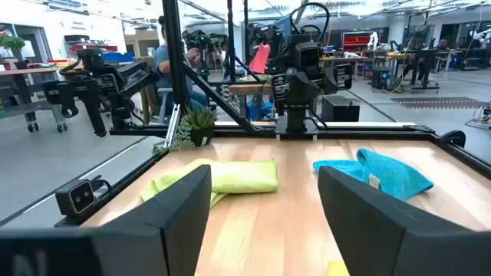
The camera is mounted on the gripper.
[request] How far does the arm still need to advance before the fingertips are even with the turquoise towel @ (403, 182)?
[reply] 0.276 metres.
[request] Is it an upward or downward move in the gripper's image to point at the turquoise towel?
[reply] Down.
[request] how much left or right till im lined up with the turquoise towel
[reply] Right: 0.259 metres.
